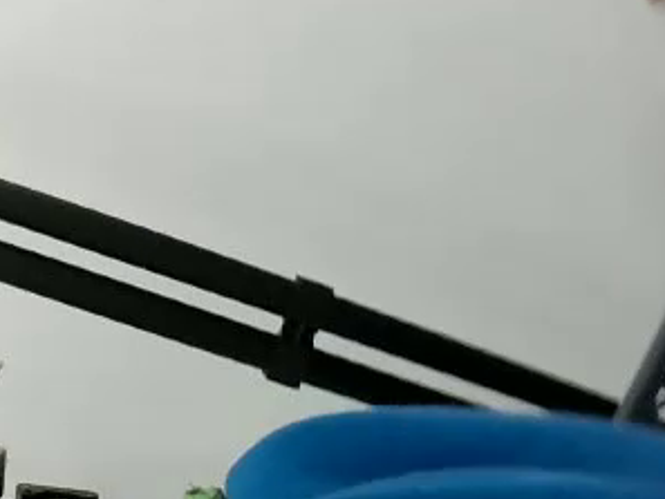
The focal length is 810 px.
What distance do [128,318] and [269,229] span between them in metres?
0.321

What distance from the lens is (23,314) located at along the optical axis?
72.1 centimetres

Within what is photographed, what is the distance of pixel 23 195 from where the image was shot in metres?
0.441

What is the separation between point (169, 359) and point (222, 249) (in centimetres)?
11.4

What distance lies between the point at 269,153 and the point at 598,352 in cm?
39.4

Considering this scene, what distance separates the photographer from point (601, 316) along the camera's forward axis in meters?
0.828

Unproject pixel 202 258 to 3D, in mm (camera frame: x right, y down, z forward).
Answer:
(-76, 5, 473)

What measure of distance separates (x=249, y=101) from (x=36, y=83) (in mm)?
199

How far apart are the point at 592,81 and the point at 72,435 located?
68.5 centimetres

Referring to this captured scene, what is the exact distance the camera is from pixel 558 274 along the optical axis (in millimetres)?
822

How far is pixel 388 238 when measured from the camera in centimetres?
79.4

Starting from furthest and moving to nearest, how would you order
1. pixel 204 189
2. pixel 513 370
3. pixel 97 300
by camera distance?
1. pixel 204 189
2. pixel 513 370
3. pixel 97 300

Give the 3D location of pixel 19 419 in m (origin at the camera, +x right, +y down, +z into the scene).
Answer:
(-0.306, 0.163, 0.745)

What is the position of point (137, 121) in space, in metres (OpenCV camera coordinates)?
(-0.178, -0.121, 0.736)

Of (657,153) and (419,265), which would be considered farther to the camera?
(657,153)

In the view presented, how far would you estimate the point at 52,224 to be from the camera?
0.446m

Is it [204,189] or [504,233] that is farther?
[504,233]

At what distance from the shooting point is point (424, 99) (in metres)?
0.813

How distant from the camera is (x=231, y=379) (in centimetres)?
72.4

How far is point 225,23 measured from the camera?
0.738 metres

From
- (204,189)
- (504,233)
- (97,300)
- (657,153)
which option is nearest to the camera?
(97,300)

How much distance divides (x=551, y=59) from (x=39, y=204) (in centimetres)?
62.4
